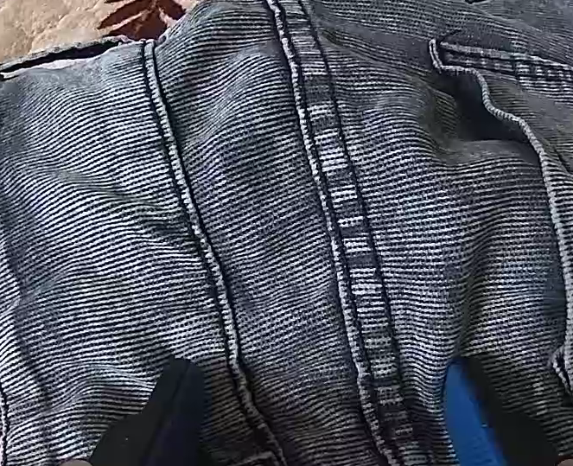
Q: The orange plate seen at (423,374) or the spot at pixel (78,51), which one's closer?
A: no orange plate visible
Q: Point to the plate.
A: can't see any plate
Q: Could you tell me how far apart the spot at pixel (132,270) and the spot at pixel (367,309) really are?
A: 5.4 cm
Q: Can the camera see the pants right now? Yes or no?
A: yes
